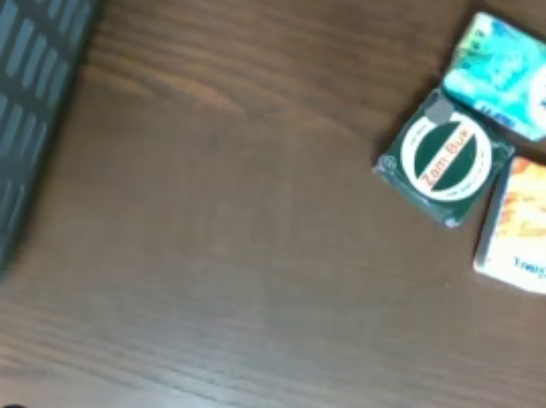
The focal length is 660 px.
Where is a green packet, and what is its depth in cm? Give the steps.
Pixel: (443, 160)
Opposite edges: (403, 127), (484, 191)
Apparent size = √((484 - 403)² + (191 - 127)²) = 103 px
Physical size ≈ 6.3 cm
Distance = focal length × physical size / apparent size = 660 × 6.3 / 103 = 40.4 cm
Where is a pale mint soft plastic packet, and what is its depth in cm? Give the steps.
Pixel: (512, 75)
Opposite edges: (489, 117), (531, 36)
Apparent size = √((531 - 489)² + (117 - 36)²) = 91 px
Physical size ≈ 5.6 cm
Distance = focal length × physical size / apparent size = 660 × 5.6 / 91 = 40.6 cm
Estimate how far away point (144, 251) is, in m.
0.41
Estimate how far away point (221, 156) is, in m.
0.42
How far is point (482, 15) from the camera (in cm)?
40.9
